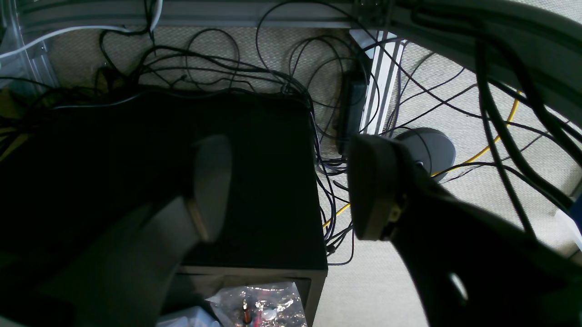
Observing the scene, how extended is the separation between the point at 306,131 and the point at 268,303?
31.3 cm

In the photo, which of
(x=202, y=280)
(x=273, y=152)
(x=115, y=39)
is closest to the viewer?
(x=202, y=280)

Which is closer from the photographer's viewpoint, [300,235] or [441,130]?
[300,235]

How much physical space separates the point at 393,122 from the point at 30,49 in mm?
908

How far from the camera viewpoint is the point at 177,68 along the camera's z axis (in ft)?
2.005

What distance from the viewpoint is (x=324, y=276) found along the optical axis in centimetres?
25.5

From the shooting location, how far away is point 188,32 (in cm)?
56.6

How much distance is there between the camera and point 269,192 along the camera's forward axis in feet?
1.084

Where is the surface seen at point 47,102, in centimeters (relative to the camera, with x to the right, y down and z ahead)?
(-63.4, -16.3, 61.8)

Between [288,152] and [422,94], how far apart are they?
0.445 m

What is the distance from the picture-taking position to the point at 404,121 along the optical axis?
2.259 feet

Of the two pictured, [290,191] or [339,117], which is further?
[339,117]

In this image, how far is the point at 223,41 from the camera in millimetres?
575

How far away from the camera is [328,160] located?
0.727 metres

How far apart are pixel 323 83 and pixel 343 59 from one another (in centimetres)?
7.4

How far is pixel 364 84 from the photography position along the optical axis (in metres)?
0.593

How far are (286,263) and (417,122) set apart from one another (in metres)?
0.606

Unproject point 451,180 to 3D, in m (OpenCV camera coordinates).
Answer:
(0.505, 0.047, 0.797)

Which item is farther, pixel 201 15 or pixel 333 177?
pixel 333 177

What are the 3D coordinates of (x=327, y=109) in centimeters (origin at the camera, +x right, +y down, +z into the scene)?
(8.5, -15.2, 66.3)

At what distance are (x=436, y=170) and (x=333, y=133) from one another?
0.332 meters

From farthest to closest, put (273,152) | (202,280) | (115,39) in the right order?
(115,39)
(273,152)
(202,280)

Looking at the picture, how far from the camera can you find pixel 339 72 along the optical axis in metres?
0.607
